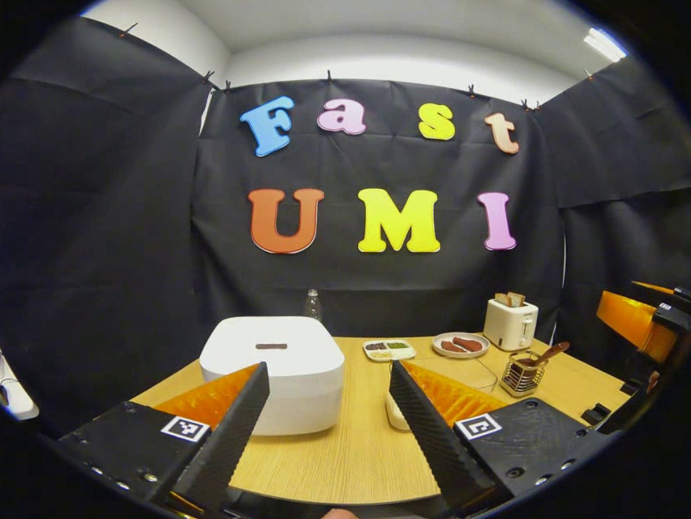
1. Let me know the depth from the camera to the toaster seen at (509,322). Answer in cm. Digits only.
66.7
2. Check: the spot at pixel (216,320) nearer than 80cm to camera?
no
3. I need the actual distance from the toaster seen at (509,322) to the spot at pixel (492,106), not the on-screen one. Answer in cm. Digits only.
117.0
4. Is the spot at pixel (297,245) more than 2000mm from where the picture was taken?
no
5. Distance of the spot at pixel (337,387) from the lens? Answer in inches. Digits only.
13.6
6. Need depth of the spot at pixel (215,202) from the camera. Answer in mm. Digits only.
987
